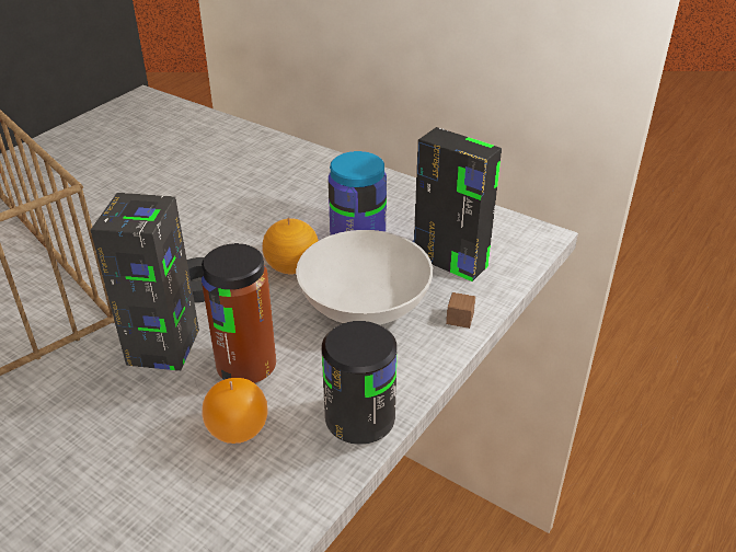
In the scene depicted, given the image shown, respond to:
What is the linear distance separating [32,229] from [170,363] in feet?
1.206

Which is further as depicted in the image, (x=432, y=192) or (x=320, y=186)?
(x=320, y=186)

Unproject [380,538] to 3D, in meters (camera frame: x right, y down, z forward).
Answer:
(0.028, 0.592, 1.790)

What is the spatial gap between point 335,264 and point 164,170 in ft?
1.292

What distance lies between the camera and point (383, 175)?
1.031 meters

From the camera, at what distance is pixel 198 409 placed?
2.786ft

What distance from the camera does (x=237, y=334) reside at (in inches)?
32.42

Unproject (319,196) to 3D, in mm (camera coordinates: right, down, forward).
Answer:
(-73, -119, 1183)

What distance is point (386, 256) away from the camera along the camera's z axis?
1.021m

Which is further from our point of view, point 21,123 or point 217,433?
point 21,123

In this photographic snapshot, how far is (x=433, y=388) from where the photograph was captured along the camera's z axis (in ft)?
2.869

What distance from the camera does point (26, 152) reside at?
1.293m

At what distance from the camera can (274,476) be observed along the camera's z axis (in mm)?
779

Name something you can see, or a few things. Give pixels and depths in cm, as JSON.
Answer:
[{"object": "cube", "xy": [460, 310], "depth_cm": 93.7}, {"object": "box", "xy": [456, 200], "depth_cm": 96.8}, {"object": "jar", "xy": [357, 193], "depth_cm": 101.2}]

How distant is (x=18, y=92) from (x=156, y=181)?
0.295 metres

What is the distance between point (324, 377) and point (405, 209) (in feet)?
1.425

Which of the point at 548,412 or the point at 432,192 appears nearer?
the point at 432,192

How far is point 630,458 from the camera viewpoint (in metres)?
1.972
